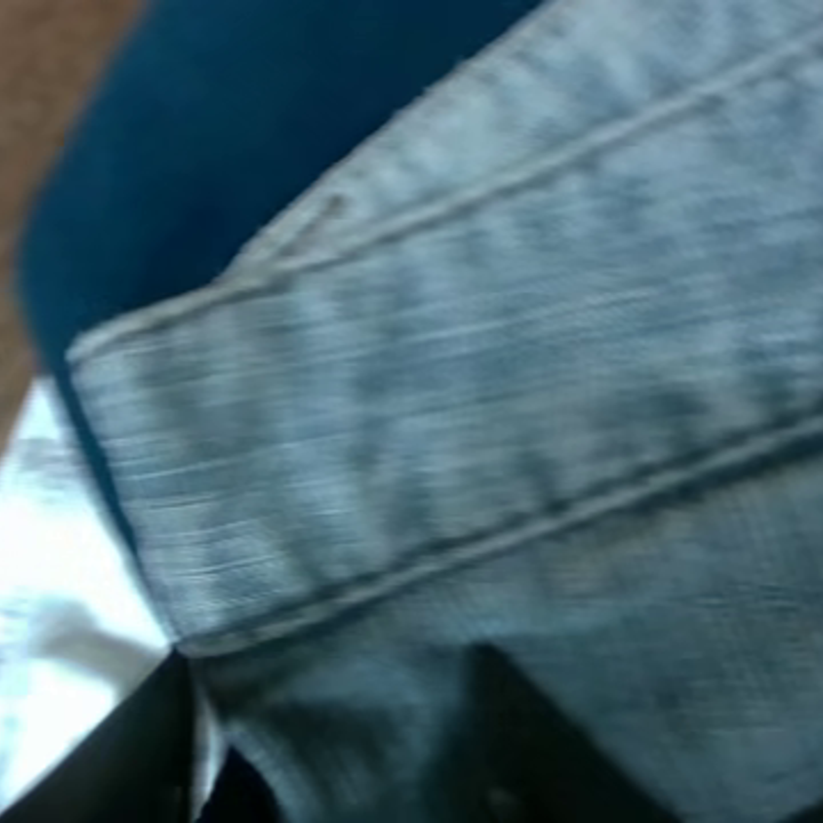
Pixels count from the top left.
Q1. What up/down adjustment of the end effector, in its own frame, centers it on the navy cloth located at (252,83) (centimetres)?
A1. It's 6.9 centimetres up in the gripper's frame.

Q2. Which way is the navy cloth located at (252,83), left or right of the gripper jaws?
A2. Should be left.

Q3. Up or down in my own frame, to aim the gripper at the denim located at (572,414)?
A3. Move the gripper up.

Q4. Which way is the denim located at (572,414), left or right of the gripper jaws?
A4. Should be right.

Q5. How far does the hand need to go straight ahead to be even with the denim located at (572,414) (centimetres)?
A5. 2.3 centimetres forward.

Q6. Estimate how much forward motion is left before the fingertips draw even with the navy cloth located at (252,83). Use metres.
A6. Close to 0.063 metres.

